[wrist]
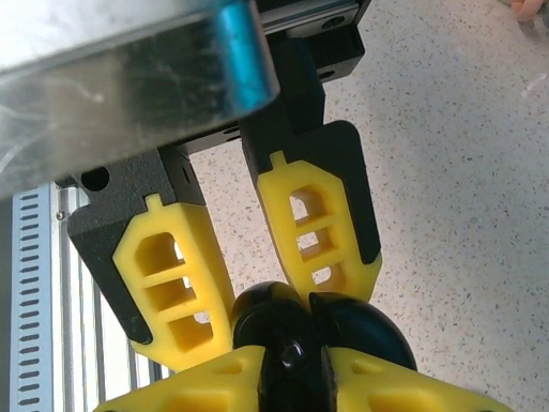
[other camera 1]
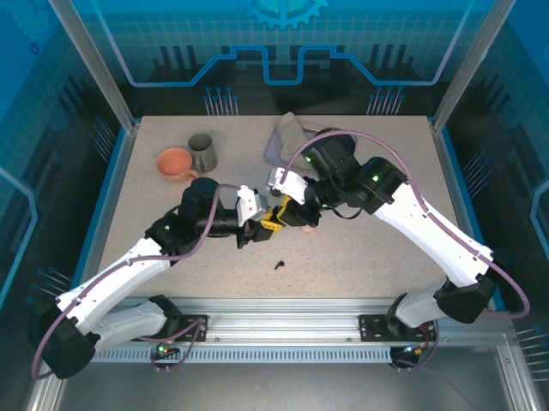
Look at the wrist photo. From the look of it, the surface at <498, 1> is 46.8cm from the camera.
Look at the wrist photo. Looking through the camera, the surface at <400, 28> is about 46.8cm away.
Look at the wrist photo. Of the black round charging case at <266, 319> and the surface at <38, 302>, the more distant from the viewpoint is the surface at <38, 302>.
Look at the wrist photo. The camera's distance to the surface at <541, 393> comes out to 34.4cm.
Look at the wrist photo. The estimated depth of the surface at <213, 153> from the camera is 44.0cm.
